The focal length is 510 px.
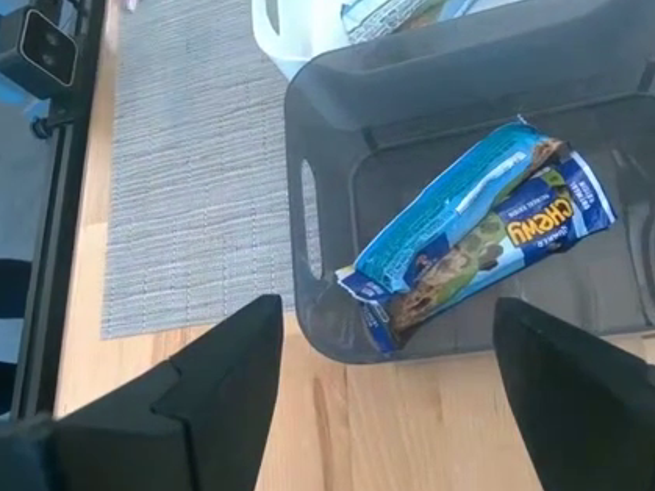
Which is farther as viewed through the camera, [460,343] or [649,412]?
[460,343]

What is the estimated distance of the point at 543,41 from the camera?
23.0 cm

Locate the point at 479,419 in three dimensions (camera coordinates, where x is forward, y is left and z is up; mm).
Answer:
(240, -72, -83)

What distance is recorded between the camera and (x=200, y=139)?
0.33 m

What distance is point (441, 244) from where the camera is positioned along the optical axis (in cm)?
22.0

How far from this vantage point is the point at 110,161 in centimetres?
34.9

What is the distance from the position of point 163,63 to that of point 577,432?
365 mm

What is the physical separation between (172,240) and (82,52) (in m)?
0.18

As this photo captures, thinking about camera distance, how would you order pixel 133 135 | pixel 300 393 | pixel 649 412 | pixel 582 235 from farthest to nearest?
pixel 133 135
pixel 300 393
pixel 582 235
pixel 649 412

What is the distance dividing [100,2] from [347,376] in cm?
35.3

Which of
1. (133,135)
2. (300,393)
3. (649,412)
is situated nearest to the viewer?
(649,412)

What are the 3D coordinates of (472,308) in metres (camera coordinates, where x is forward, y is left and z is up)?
(0.251, -0.072, -0.031)

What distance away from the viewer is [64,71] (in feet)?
1.19

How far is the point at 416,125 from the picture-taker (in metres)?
0.28

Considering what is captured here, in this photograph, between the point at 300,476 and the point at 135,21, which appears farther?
the point at 135,21

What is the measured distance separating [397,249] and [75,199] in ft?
0.79

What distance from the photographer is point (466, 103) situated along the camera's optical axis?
0.27 m

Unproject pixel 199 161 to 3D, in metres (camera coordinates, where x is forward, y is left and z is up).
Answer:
(0.328, 0.082, 0.054)

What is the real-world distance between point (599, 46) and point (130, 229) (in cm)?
28.0

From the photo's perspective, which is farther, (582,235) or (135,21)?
(135,21)

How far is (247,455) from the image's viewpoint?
9.4 centimetres

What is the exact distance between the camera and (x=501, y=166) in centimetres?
22.4

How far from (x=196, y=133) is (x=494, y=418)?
0.25m
